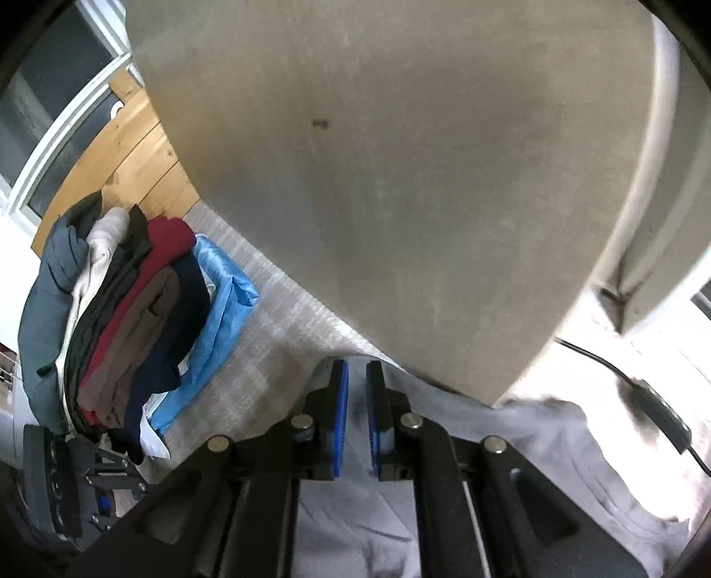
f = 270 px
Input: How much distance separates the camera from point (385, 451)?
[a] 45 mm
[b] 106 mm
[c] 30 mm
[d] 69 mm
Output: [d] 69 mm
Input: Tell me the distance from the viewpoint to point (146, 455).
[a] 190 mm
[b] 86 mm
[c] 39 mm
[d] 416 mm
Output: [a] 190 mm
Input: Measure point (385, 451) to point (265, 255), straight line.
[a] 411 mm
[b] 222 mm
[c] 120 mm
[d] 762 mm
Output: [b] 222 mm
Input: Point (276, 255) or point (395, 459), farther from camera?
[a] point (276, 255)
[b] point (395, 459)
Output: [a] point (276, 255)
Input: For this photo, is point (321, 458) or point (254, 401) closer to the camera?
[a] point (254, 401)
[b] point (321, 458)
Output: [b] point (321, 458)
